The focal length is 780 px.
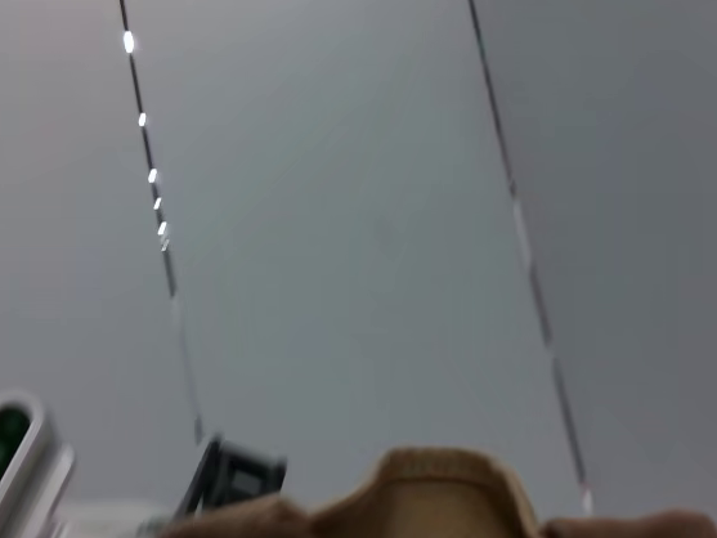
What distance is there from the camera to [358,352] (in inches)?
33.63

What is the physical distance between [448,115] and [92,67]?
392mm

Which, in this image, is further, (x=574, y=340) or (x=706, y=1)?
(x=574, y=340)

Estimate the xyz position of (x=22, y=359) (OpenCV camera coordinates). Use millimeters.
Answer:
(-326, 88, 766)

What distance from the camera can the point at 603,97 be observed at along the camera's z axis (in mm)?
758

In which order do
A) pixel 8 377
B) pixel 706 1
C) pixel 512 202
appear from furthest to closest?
pixel 512 202 → pixel 8 377 → pixel 706 1

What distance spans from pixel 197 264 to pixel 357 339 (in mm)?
190

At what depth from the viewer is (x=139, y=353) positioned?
0.794 meters

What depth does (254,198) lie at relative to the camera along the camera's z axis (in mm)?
837

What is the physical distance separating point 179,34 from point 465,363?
1.566ft

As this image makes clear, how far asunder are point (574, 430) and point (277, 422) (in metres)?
0.353

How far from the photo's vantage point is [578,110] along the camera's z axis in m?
0.801

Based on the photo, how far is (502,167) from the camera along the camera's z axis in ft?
3.002

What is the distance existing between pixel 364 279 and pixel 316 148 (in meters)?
0.155

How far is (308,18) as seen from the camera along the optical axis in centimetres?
86.9

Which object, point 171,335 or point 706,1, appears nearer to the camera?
point 706,1

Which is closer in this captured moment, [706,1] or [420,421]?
[706,1]

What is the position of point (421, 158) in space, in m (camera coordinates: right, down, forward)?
(0.072, -0.126, 0.890)

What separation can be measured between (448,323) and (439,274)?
56 mm

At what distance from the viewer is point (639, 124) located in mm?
715

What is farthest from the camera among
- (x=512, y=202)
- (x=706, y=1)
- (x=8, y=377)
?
(x=512, y=202)

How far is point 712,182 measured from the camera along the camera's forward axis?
645 millimetres

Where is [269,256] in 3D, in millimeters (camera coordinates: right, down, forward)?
(-96, -13, 836)
